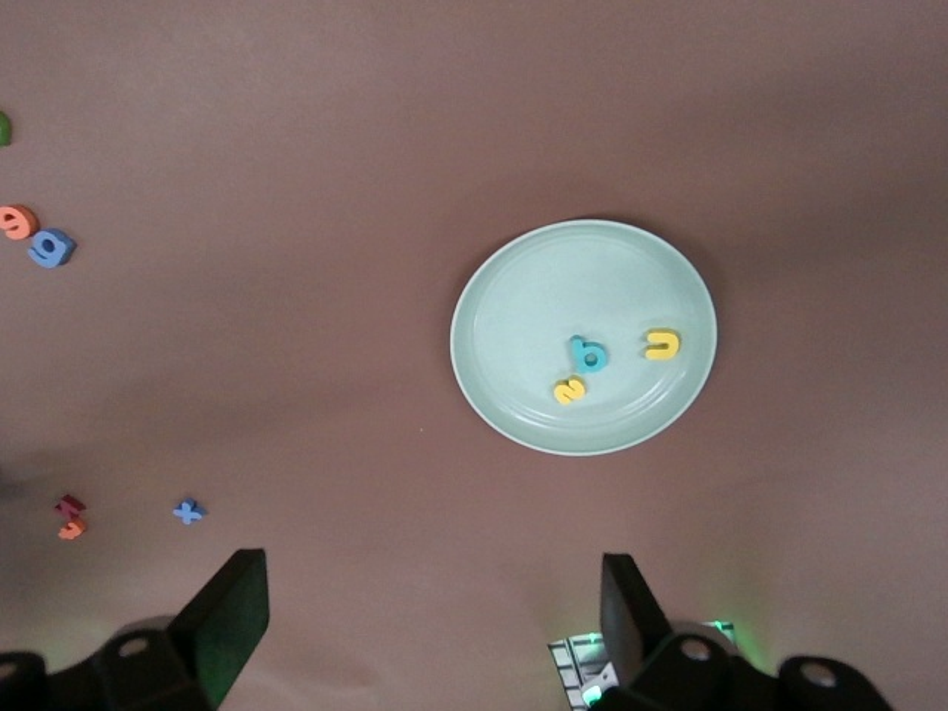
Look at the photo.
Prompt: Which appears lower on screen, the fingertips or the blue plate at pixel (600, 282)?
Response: In the image, the fingertips appear lower than the blue plate at pixel (600, 282).

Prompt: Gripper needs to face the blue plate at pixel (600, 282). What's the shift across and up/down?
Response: I'd say 10.5 cm to the right and 8.5 cm up.

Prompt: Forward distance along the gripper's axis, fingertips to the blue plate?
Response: Looks like 27.5 cm.

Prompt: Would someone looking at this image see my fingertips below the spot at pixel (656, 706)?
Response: No.

